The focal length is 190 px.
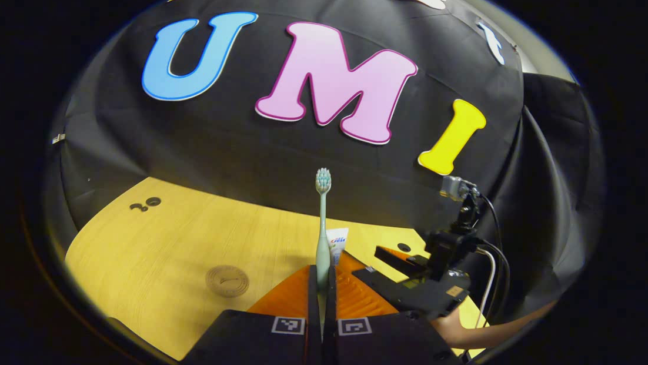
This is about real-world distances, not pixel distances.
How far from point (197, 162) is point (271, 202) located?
0.273 m

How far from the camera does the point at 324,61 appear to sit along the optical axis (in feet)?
1.186

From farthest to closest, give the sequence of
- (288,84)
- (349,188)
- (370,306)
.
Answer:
(349,188) > (288,84) > (370,306)

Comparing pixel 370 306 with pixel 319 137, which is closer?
pixel 370 306

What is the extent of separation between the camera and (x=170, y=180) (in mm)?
484

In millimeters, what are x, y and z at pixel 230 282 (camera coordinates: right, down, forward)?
(-183, 220, 288)

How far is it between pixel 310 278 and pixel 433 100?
581 mm

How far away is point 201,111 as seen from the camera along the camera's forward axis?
37.6cm

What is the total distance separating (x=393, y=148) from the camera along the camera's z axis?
509 mm

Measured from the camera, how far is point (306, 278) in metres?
0.111

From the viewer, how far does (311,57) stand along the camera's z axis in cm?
35.2

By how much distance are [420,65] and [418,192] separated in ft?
1.550

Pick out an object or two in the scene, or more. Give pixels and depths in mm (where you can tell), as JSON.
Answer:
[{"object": "coaster", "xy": [227, 280], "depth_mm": 289}, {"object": "toothbrush", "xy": [323, 228]}]

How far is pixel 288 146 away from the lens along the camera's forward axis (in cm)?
47.7

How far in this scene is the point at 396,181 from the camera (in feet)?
1.861

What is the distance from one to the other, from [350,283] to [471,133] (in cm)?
69.6

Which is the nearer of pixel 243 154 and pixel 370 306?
pixel 370 306

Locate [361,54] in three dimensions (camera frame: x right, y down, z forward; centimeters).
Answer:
(9.1, -36.0, 35.9)
